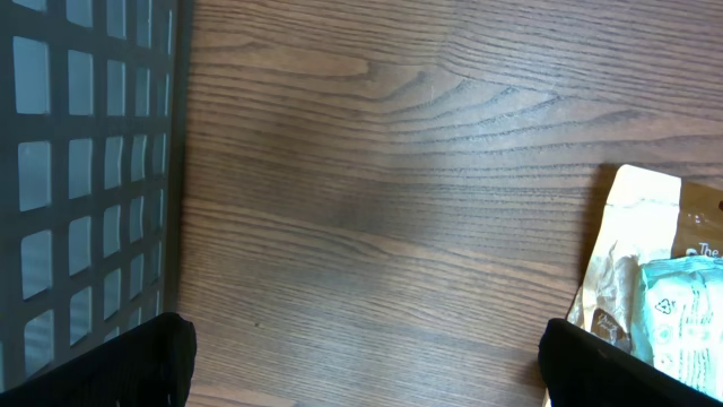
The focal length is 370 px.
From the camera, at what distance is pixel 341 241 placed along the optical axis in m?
0.285

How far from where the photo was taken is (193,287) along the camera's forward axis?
0.305 meters

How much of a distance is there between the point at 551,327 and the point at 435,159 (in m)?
0.186

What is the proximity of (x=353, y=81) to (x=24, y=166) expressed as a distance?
0.618 ft

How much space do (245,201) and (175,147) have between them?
6.3 cm

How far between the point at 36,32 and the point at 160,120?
0.094 metres

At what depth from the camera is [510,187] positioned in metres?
0.266

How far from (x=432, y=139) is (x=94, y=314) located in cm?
22.8

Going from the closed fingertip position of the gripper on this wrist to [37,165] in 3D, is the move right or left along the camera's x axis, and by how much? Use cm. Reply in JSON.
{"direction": "left", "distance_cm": 12.4}

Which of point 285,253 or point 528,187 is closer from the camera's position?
point 528,187

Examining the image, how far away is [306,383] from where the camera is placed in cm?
31.5

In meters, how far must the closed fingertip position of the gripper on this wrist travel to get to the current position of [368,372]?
0.237

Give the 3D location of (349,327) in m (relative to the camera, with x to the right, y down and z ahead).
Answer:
(-0.011, 0.100, 0.300)

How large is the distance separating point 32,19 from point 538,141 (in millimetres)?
274

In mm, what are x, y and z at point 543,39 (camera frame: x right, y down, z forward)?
(121, -111, 244)

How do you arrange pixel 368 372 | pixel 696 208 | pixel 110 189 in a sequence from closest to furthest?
1. pixel 110 189
2. pixel 696 208
3. pixel 368 372

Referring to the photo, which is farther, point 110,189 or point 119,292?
point 119,292

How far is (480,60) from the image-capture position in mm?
250

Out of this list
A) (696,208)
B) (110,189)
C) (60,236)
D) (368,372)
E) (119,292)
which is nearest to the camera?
(60,236)

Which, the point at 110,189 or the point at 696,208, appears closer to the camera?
the point at 110,189

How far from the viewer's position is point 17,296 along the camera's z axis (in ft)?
0.459

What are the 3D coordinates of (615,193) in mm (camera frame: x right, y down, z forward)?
(164, -7, 236)

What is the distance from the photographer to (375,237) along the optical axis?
28.3 centimetres

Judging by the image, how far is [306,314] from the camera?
301 mm

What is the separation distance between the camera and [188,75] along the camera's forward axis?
0.875ft

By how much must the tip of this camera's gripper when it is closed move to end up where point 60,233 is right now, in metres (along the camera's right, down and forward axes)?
(-0.129, -0.022, 0.060)

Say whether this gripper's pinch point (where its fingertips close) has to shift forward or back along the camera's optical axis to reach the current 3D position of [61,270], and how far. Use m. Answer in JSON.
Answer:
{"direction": "forward", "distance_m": 0.064}
